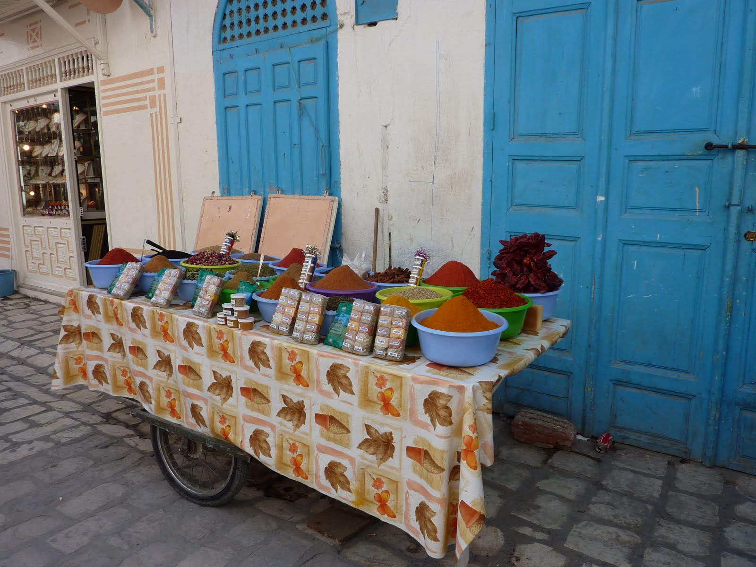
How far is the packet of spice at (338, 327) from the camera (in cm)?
213.9
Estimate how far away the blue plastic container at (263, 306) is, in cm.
243.4
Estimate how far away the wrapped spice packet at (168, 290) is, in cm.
278.1
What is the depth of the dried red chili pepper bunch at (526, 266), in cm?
252.1
